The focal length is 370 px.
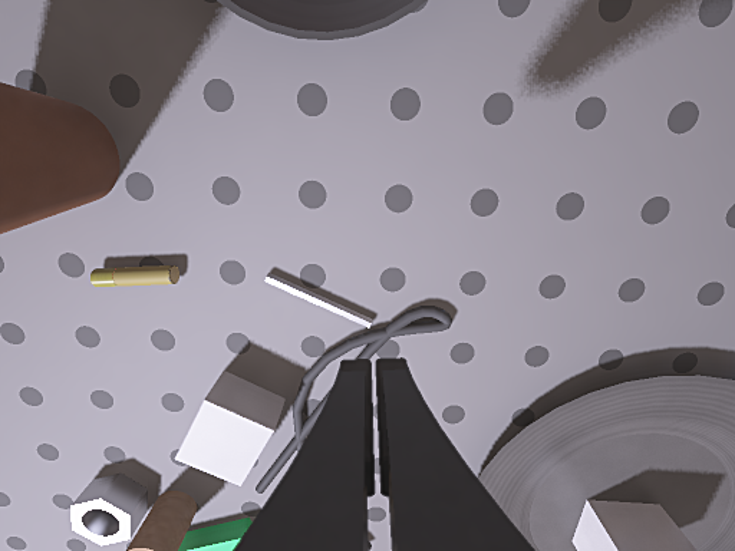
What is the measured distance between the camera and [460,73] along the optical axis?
17.5cm

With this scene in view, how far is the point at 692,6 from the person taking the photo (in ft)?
0.54

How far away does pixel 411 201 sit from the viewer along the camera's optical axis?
0.20 metres

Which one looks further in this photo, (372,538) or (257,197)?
(372,538)

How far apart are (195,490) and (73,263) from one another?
0.570 feet

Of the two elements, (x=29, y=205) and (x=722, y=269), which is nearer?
(x=29, y=205)

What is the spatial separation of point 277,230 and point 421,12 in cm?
12.4

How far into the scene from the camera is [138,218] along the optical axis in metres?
0.20

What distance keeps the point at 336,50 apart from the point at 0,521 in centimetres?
39.9

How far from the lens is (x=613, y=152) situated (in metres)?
0.19

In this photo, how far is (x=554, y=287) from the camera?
0.688ft

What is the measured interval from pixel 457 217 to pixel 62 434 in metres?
0.29

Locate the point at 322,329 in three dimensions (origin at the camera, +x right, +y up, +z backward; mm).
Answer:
(-27, -32, -220)

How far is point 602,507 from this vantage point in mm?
251

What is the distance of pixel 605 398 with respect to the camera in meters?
0.22

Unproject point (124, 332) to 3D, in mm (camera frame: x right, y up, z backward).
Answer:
(-146, -34, -221)

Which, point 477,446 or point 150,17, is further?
point 477,446
